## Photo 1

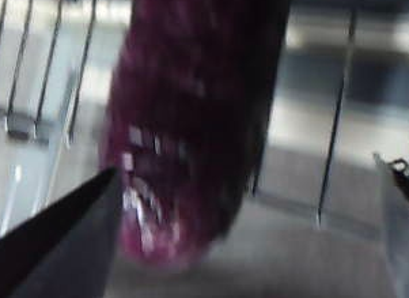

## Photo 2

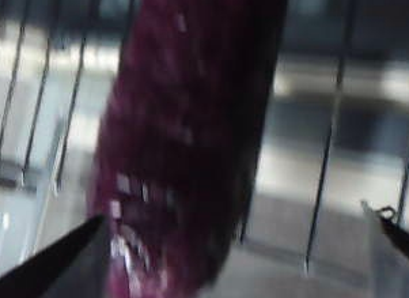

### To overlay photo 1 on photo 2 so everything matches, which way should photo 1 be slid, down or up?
down

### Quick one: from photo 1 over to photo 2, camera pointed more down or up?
up

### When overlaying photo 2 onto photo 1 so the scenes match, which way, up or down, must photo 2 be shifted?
up

